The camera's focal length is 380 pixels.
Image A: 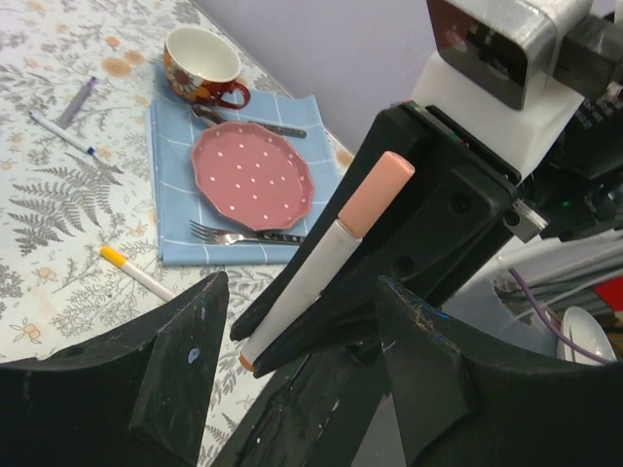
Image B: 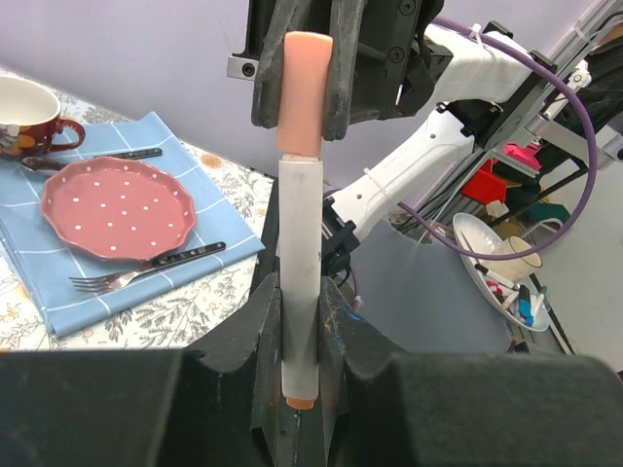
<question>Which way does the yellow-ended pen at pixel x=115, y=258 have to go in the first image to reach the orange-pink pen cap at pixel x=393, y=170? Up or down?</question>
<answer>up</answer>
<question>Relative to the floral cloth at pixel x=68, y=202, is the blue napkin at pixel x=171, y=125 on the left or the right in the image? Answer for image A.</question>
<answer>right</answer>
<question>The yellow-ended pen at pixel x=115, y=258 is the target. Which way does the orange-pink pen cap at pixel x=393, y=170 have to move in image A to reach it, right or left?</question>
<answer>left</answer>
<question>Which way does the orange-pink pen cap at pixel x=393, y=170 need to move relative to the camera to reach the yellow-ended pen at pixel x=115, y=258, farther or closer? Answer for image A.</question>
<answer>farther</answer>
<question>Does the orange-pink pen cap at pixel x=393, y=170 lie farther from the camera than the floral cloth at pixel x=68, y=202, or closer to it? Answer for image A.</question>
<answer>closer</answer>
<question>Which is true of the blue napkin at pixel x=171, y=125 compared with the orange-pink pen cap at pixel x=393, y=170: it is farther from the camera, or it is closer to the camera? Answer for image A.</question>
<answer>farther</answer>
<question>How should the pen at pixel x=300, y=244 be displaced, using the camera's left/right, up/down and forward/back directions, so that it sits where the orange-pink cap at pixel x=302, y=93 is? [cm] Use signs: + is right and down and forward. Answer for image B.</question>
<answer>(0.1, -3.9, -1.5)</answer>
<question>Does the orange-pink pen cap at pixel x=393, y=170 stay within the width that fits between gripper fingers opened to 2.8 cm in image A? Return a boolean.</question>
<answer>true</answer>
